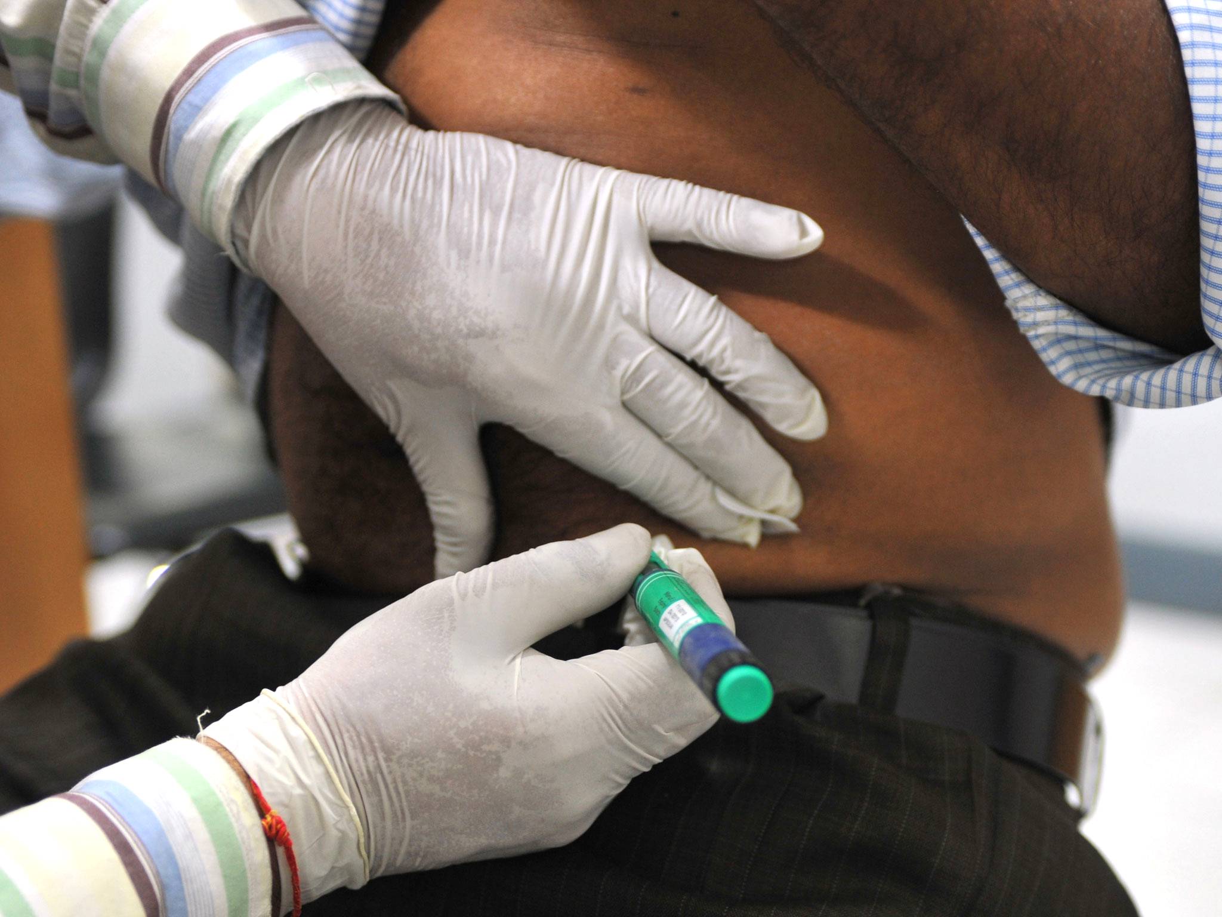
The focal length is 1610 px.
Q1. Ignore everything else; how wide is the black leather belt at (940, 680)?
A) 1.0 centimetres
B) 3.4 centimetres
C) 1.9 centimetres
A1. B

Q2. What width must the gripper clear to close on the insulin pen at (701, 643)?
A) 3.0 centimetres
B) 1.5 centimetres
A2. B

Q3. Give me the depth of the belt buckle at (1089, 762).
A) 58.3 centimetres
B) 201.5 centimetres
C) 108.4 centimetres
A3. A

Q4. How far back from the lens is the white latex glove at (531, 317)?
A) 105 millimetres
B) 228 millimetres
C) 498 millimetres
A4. C

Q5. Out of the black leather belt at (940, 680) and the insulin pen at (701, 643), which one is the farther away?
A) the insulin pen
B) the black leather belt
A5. B

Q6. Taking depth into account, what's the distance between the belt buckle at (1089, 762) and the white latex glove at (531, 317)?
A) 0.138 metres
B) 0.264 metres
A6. B

